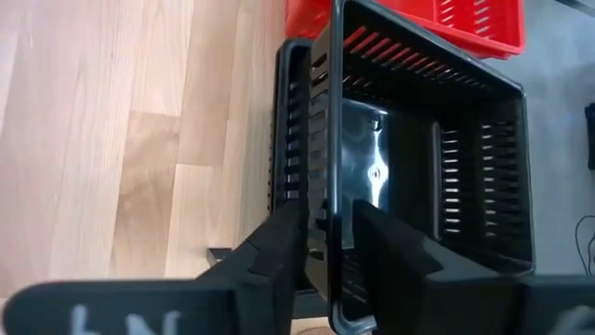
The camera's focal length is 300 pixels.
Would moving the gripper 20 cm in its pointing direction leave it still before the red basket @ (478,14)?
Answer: Yes.
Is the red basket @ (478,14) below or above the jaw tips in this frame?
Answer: Above.
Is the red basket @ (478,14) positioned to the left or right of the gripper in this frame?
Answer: right
